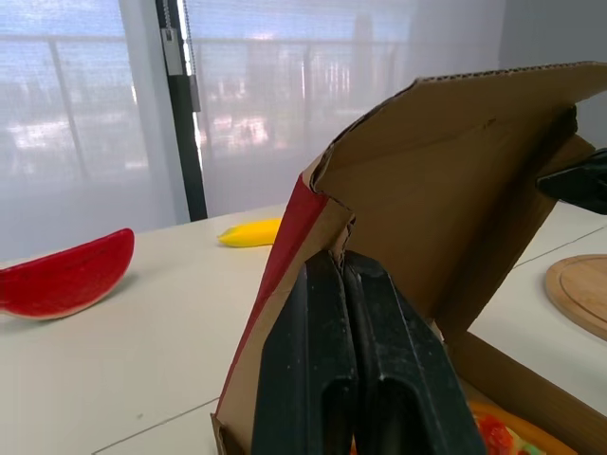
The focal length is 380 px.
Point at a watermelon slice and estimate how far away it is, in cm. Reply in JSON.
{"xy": [58, 284], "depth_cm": 35.7}
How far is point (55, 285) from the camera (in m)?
0.355
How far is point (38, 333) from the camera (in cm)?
34.8
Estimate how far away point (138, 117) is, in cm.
71.3
